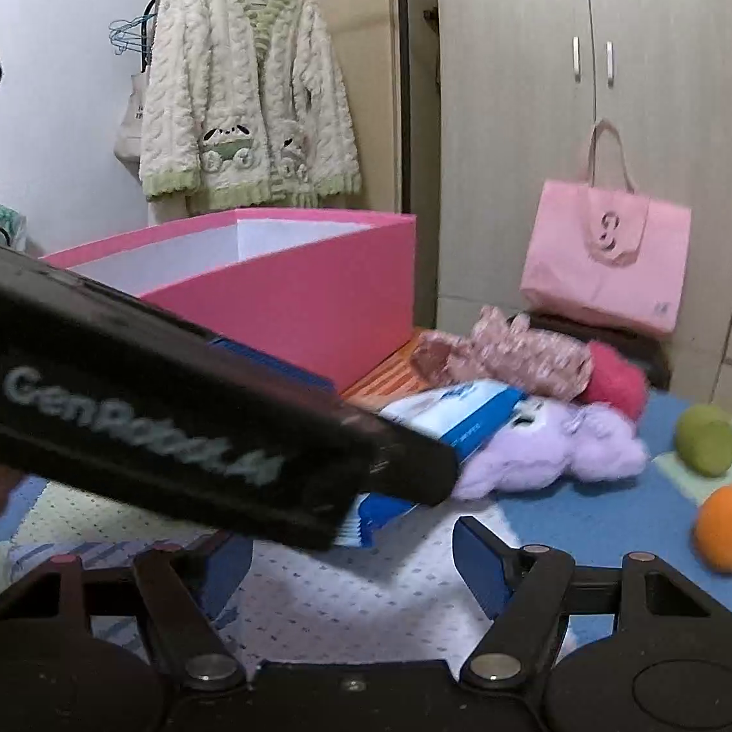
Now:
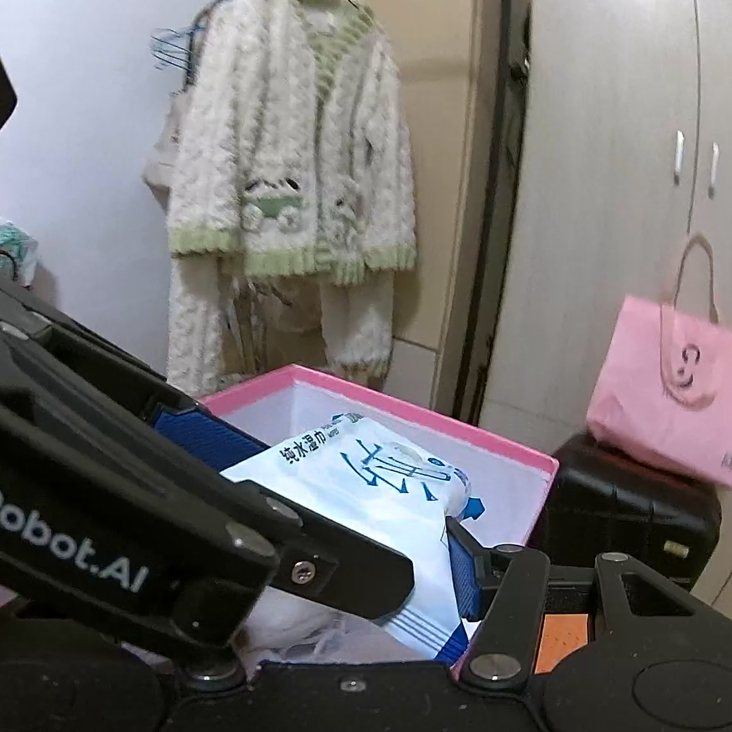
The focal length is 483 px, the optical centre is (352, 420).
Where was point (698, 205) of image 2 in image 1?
[601, 96]
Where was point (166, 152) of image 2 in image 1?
[132, 127]
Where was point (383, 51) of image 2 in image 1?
[311, 12]
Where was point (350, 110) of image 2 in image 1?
[287, 65]
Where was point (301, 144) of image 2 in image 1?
[247, 96]
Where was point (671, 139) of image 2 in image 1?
[568, 44]
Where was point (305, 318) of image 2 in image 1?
hidden
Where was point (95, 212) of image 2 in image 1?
[74, 187]
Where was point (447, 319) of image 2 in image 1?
hidden
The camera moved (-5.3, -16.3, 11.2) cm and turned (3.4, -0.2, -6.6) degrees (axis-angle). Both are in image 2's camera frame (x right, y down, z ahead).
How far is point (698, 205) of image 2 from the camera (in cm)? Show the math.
Match in image 1: (601, 96)
Lens distortion: too large to triangulate
Depth by eye ≈ 65.0 cm
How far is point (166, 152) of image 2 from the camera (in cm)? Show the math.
Match in image 1: (132, 127)
Lens distortion: too large to triangulate
Depth by eye ≈ 114.1 cm
